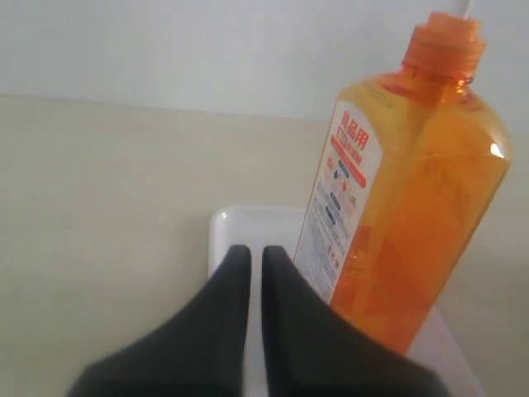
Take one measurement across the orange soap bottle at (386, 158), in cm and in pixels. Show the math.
Actual size ≈ 9.4 cm
Edges: (329, 127), (485, 213)
Size in pixels = √((485 - 329)² + (213 - 127)²) = 178 px
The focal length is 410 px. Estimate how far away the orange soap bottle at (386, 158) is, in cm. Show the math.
Distance from the camera = focal length × actual size / size in pixels = 410 × 9.4 / 178 = 21.7 cm
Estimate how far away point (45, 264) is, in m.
0.360
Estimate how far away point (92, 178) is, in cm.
47.9
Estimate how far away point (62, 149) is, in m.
0.527
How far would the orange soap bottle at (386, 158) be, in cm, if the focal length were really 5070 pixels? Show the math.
Distance from the camera = focal length × actual size / size in pixels = 5070 × 9.4 / 178 = 267.7 cm
